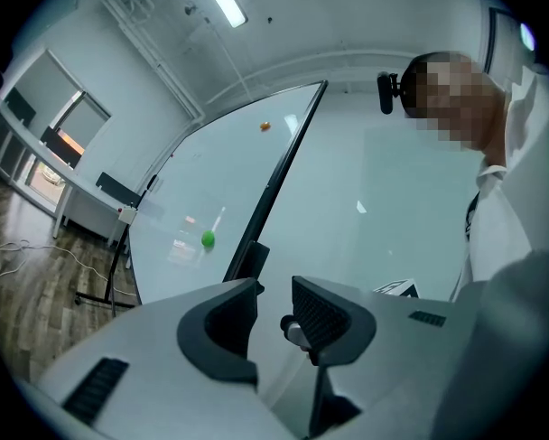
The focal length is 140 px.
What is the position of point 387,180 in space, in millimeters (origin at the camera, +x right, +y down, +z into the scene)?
(735, -249, 713)

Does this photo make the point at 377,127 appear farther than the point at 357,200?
Yes

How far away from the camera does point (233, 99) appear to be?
6.766 ft

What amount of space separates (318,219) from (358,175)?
0.42 metres

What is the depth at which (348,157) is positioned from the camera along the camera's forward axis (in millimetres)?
907

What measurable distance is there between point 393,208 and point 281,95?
828mm

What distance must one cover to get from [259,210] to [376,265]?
2.331 feet

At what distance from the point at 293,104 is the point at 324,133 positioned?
1011 millimetres

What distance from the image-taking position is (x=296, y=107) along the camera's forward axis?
32.6cm

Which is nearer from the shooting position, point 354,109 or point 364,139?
point 364,139

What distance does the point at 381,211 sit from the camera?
2.204 ft

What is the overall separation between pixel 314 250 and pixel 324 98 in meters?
2.15

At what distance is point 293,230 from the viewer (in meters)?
0.86

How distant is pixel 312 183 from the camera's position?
3.104 ft

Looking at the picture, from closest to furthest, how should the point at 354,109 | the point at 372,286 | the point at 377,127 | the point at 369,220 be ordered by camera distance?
the point at 372,286 → the point at 369,220 → the point at 377,127 → the point at 354,109

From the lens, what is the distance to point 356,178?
0.82 meters

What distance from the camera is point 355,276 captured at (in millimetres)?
619

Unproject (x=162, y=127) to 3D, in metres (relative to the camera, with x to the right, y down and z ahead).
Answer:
(-2.093, -1.706, 1.788)

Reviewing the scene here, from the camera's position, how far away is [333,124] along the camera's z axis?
114.7 cm

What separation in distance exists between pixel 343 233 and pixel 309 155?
2.381 feet

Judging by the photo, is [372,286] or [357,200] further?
[357,200]

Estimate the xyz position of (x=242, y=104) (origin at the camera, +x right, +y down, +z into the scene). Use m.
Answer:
(-0.630, -2.279, 2.132)

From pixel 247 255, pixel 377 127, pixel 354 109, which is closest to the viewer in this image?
pixel 247 255
